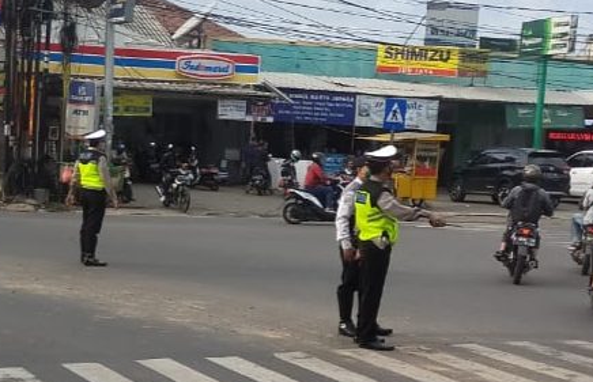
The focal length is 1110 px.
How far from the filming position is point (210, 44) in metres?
40.0

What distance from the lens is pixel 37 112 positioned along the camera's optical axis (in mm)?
26691

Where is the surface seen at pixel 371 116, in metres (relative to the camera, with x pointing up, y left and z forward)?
(2.37, -2.39, 34.87)

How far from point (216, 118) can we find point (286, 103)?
361cm

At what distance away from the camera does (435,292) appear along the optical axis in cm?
1399

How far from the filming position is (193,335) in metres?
10.1

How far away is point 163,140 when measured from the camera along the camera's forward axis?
120 ft

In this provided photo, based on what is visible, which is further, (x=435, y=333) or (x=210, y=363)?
(x=435, y=333)

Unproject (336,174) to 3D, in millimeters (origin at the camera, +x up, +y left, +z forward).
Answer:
(491, -1202, 32940)

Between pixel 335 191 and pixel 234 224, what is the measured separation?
9.44 ft

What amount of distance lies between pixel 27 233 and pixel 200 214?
787 centimetres

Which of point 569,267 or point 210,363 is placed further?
point 569,267

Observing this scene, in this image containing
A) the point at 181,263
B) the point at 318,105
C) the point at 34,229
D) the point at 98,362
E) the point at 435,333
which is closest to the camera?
the point at 98,362

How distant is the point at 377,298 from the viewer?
9.70 m

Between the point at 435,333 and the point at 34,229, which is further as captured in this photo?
the point at 34,229

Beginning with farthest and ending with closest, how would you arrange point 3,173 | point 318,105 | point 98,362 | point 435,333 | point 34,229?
point 318,105 > point 3,173 > point 34,229 > point 435,333 > point 98,362

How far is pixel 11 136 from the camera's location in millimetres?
26516

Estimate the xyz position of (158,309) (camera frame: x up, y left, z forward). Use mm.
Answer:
(-1202, 1403, 11540)

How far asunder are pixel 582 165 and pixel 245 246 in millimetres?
18444

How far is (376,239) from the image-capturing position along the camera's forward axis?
9702mm

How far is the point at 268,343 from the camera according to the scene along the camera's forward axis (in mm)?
9834

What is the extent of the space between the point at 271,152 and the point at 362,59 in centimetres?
486

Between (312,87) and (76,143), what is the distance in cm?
981
